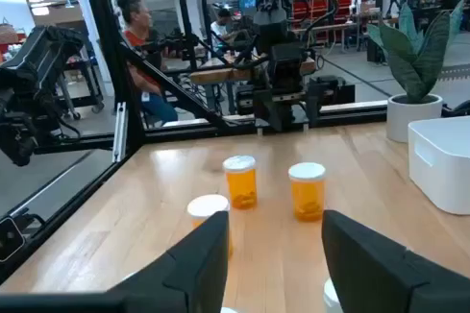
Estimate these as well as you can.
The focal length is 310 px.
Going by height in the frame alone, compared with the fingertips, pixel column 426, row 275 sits lower.
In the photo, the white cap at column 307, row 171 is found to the right of the gripper.
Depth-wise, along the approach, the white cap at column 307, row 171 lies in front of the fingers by 10.6 in.
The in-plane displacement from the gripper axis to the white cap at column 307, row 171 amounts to 2.3 in right and 3.1 in down.
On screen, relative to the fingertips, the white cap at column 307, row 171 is higher.
